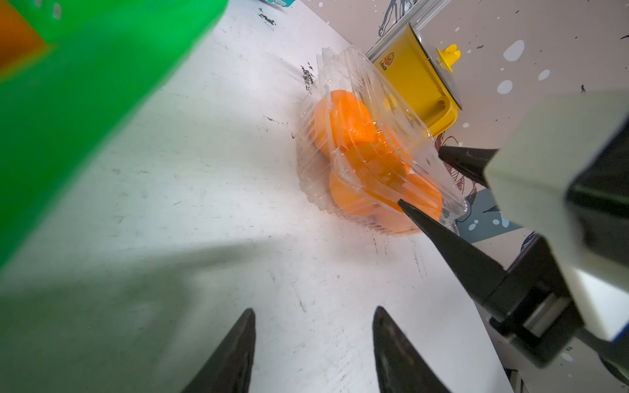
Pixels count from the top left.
Looking through the gripper camera, what's the vertical distance between the gripper's aim line and the orange at (x=348, y=116)? Reply in plain English.
In the tool frame, the orange at (x=348, y=116)'s up/down displacement from the approach line is 0.057 m up.
On which side, left or right, of the fingers is the orange at (x=348, y=116)? Reply in plain English.
In this image, the orange at (x=348, y=116) sits on the gripper's right.
Looking down the gripper's axis, how far ahead of the tips is the orange at (x=348, y=116)? Reply in plain English.
The along-axis distance from the fingertips to the orange at (x=348, y=116) works out to 0.130 m.
